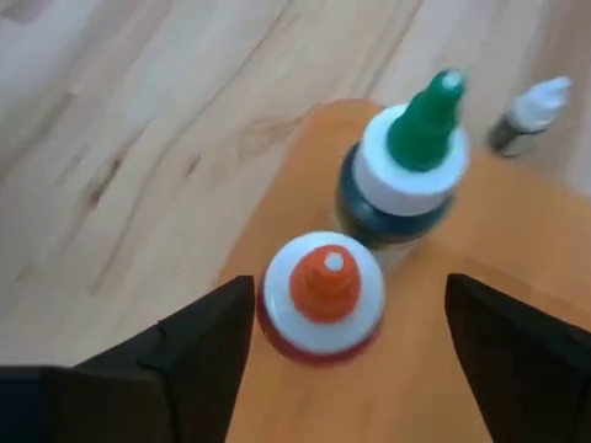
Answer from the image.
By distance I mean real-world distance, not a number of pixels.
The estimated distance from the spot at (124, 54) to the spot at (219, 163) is 9 cm.
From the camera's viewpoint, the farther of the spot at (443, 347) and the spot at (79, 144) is the spot at (79, 144).
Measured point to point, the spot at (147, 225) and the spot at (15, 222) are 7 cm apart.
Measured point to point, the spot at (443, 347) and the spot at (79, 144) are 21 cm apart.
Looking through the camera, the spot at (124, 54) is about 24 cm away.
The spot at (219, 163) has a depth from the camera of 21 cm.
